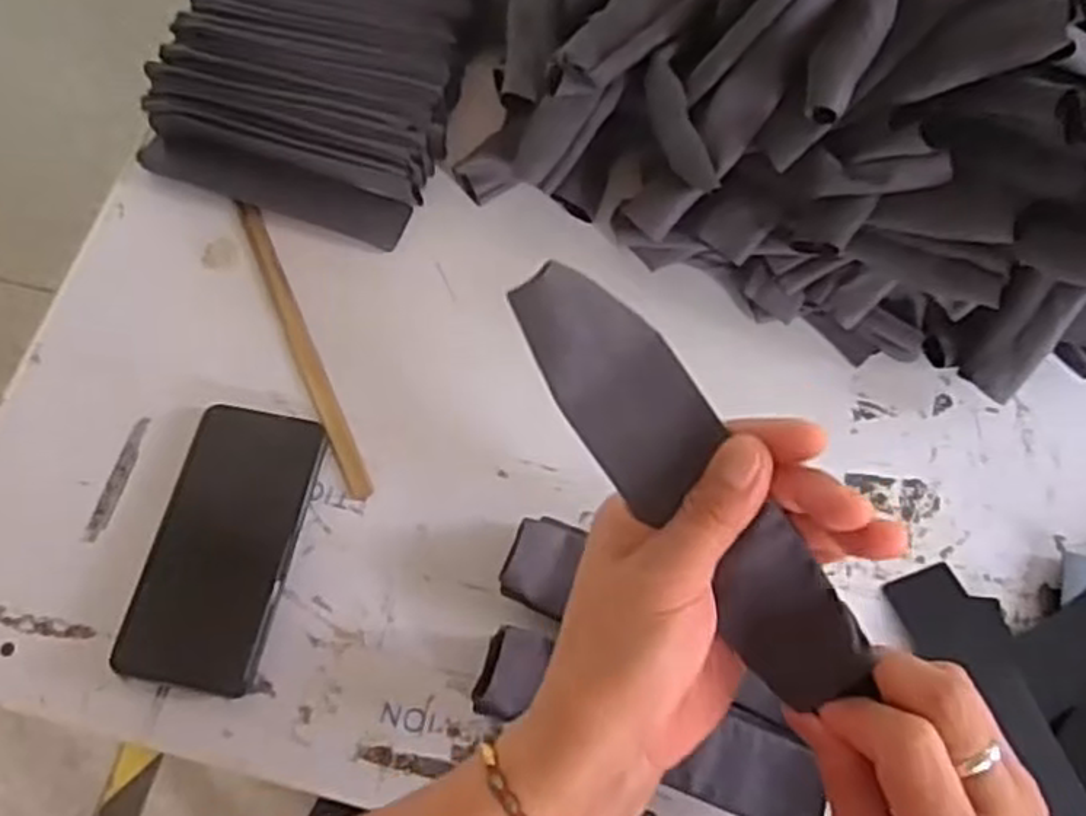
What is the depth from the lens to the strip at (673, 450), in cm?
32.8
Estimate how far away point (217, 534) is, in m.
0.543
